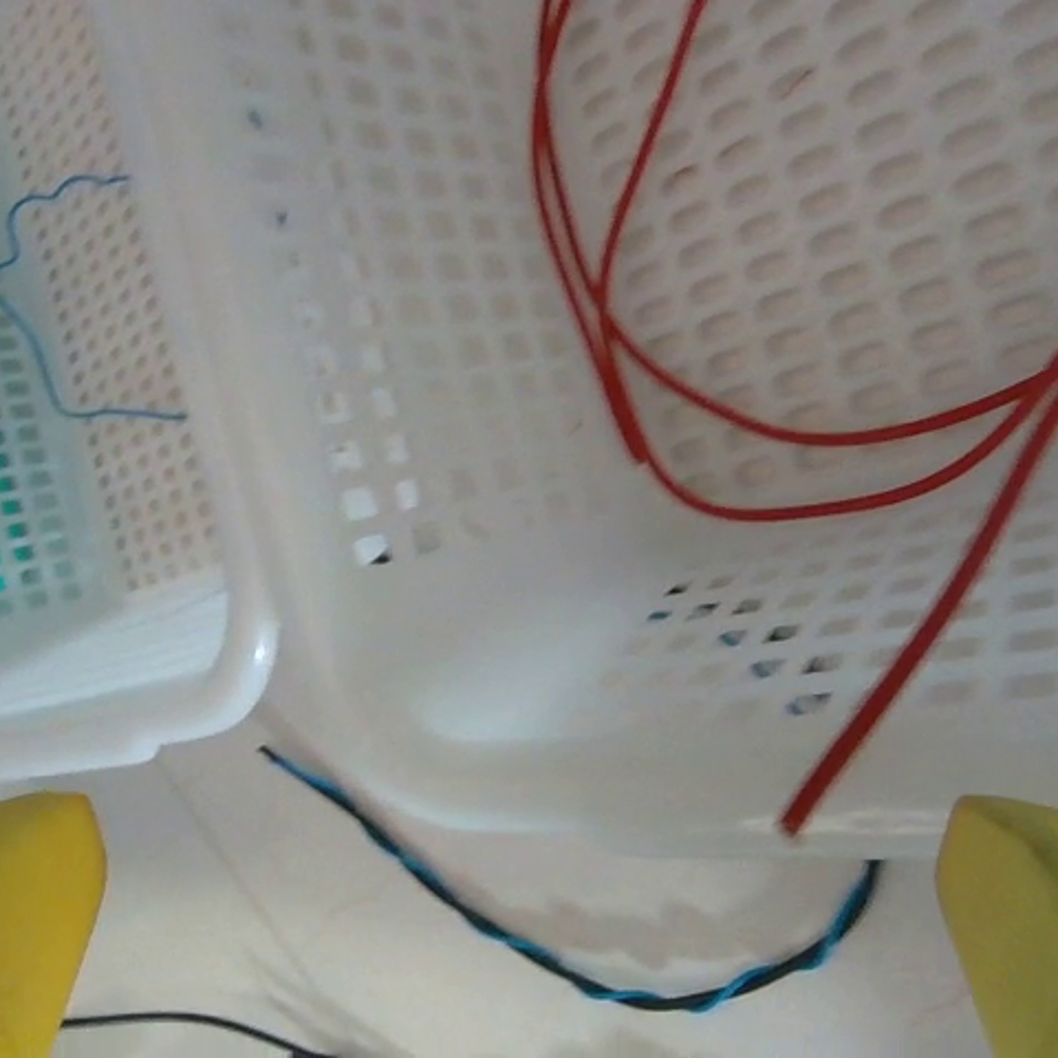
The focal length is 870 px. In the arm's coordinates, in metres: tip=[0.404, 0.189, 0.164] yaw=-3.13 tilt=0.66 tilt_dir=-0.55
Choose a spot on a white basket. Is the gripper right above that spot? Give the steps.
White basket: at (40, 605)
Going straight down, the gripper lands at: (713, 698)
Error right in the image ≈ -0.324 m
Error up in the image ≈ -0.036 m (as if seen from straight overhead; perspective puts the point's pixel above the landing spot)
Image right, in the arm's axes = (cos(yaw), sin(yaw)) = (cos(-3.13), sin(-3.13)) = (-1.000, -0.012)
Image up, in the arm's axes = (-sin(yaw), cos(yaw)) = (0.012, -1.000)
Move = error right × image right + error up × image up = -0.324 × (-1.000, -0.012) + (-0.036) × (0.012, -1.000) = (0.324, 0.040) m
Goal = tip + move = (0.404, 0.189) + (0.324, 0.040) = (0.728, 0.229) m
Distance to move = √(0.324² + 0.040²) = 0.326 m
Lined up (within 0.02 m)? 0.326 ≥ 0.02, so no
